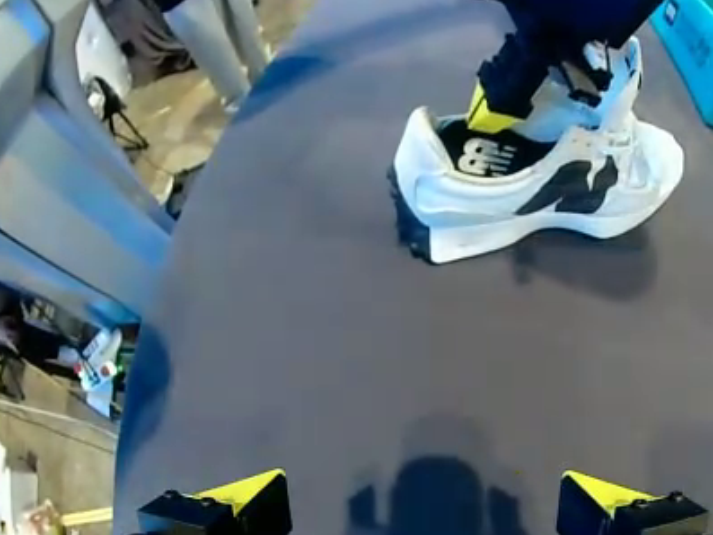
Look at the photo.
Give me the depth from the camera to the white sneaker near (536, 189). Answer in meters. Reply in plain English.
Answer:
0.244 metres or so.
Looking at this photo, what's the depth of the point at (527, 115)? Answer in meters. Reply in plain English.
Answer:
About 0.222 metres from the camera.
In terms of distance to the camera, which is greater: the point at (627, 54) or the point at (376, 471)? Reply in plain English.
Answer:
I'd go with the point at (376, 471).
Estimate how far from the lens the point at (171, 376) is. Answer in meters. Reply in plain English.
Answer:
The point at (171, 376) sits about 0.330 metres away.
